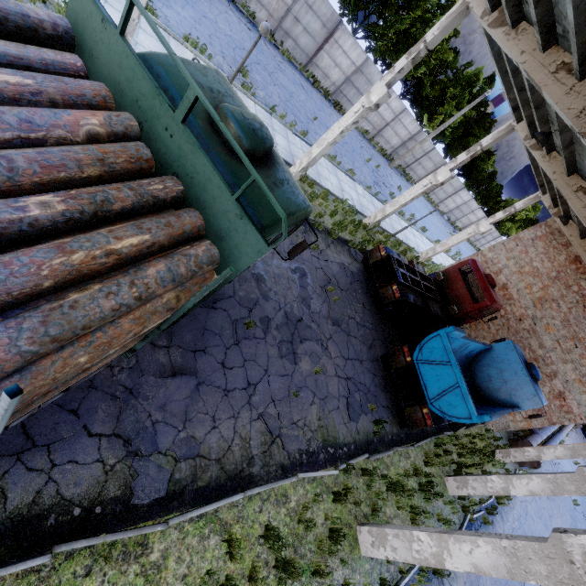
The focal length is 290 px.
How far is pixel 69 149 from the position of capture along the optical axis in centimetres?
241

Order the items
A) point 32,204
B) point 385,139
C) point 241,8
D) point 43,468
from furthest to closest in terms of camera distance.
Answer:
1. point 385,139
2. point 241,8
3. point 43,468
4. point 32,204

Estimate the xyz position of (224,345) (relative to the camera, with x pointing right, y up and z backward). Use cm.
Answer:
(-165, -127, -707)

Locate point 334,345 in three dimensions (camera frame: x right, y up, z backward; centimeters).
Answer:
(144, -182, -1015)

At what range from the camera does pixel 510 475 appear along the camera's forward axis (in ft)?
33.2

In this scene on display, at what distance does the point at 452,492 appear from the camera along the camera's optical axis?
11.2 m

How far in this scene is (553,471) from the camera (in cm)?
2361

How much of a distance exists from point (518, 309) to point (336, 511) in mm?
16333

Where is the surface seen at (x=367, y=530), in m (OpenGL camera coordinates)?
(1.86, -5.93, -7.31)

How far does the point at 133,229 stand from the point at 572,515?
34.4m

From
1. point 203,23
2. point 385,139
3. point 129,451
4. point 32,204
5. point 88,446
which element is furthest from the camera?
point 385,139

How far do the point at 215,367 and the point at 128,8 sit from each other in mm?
5863

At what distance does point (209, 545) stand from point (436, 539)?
473 centimetres

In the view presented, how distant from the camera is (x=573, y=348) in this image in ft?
50.0

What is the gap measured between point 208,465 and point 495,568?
5726mm

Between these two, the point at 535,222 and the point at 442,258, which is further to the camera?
the point at 535,222

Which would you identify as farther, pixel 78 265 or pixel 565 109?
pixel 565 109

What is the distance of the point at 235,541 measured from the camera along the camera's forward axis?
5145 mm

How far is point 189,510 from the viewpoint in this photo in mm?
5152

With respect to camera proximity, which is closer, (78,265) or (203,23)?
(78,265)

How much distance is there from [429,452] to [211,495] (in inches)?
355

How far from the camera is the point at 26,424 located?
4.18m

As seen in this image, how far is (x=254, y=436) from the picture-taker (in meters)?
6.61
